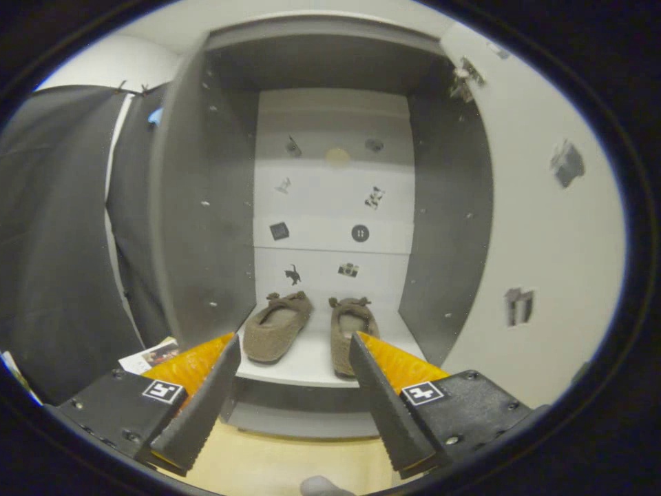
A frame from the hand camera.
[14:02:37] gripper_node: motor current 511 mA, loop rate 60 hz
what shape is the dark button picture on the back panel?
it's round.
Estimate how far from the lens the shoe cabinet at x=204, y=227 is. Roughly is fine. Reply in plain English.
I'd say 27cm.
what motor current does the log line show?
the log line shows a motor current of 511 mA.
how far is it the point at x=301, y=368 to the surface at x=417, y=220
Roughly is fine. Reply in plain English.
About 40cm, straight-line.
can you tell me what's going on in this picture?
a gripper with two fingers is reaching toward a pair of fuzzy brownish slippers sitting in an open grey cabinet.
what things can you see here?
there's a pair of fuzzy slippers, a grey cabinet, two gripper fingers, some stickers or pictures on the walls and a black curtain.
Depth reading at the surface at x=395, y=209? Roughly is fine. Reply in plain English.
48cm, roughly.
